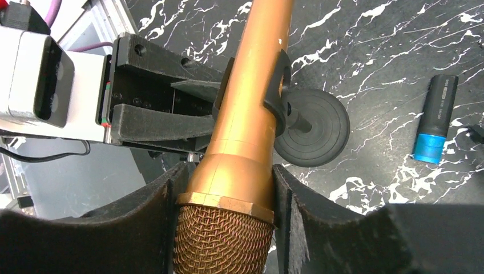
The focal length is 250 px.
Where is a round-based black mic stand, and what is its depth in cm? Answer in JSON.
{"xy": [311, 142], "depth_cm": 34.3}
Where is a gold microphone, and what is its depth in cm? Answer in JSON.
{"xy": [226, 218], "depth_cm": 10.1}
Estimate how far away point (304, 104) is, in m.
0.348
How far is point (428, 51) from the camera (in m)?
0.304
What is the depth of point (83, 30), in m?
0.579
